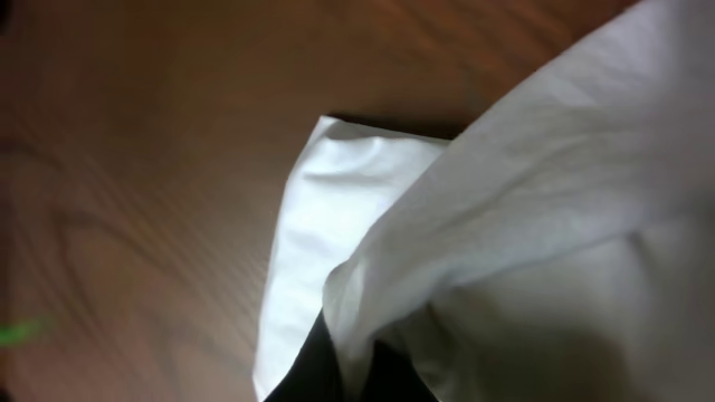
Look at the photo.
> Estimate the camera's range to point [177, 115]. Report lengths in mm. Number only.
214
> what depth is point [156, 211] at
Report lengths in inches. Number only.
8.8
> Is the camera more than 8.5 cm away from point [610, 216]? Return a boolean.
True
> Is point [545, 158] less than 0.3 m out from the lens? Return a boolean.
True
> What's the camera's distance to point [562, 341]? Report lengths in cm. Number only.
16.1
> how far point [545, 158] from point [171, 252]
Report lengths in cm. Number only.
21.4
